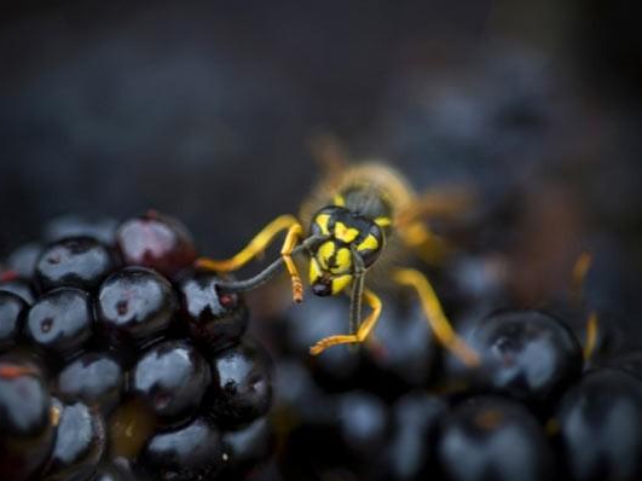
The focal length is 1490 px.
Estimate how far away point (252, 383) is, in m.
0.061
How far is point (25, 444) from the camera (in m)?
0.055
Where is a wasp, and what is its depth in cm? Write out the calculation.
Position in the image: (354, 248)
Edge pixels: (200, 260), (439, 255)
Size in the image = √((439 - 200)² + (260 - 255)²) = 239 px
Physical size ≈ 1.1 cm
Depth = focal length × physical size / size in the image = 1490 × 1.1 / 239 = 6.9 cm
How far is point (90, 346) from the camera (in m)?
0.060
